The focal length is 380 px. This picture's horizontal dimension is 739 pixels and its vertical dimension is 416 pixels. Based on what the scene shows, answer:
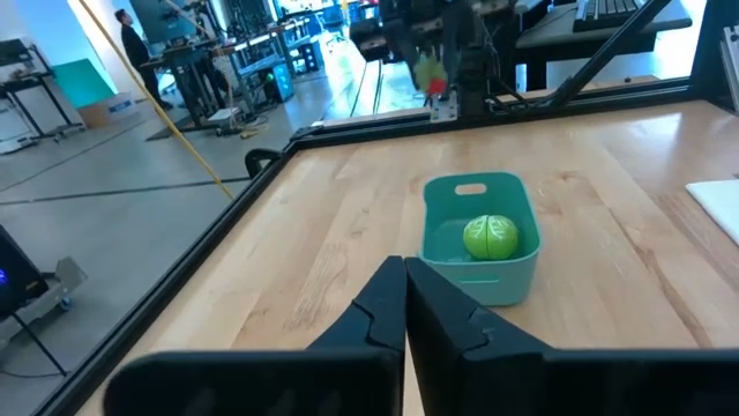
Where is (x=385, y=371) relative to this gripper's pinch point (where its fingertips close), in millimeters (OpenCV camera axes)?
(-9, -4, -74)

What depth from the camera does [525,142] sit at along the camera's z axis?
23.49 inches

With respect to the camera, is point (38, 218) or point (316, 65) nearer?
point (38, 218)

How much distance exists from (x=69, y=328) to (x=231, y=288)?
6.180ft

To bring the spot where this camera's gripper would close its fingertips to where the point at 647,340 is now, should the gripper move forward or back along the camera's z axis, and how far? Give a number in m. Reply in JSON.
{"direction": "forward", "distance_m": 0.162}

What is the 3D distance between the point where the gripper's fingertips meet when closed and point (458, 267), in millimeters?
202

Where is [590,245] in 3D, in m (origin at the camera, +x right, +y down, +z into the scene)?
(0.216, 0.034, 0.367)

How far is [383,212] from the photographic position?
1.645 ft

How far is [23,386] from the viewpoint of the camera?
1.482m

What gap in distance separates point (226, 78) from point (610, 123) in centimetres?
422.6

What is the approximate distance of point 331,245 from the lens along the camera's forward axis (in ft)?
1.504

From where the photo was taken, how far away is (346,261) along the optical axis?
42.5 centimetres

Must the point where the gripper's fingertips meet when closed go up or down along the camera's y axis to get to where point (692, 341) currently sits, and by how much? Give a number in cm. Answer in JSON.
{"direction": "down", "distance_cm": 7.3}

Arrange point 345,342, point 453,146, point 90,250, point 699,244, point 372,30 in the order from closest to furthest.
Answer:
point 345,342 < point 699,244 < point 372,30 < point 453,146 < point 90,250

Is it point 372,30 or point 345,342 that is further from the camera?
point 372,30

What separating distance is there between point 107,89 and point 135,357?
258.07 inches

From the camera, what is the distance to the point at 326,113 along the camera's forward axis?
3959 mm

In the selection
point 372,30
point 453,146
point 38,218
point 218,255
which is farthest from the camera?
point 38,218

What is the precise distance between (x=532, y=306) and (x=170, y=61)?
426.7 cm

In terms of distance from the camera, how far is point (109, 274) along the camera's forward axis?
2094 millimetres

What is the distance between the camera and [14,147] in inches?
203.47

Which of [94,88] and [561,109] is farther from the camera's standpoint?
[94,88]

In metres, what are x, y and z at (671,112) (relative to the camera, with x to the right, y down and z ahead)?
(0.471, -0.156, 0.582)

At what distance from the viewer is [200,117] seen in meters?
4.289

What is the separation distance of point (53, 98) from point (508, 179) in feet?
22.132

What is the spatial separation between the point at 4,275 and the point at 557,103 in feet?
7.569

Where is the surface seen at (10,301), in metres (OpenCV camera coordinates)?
(-1.661, 0.410, 1.701)
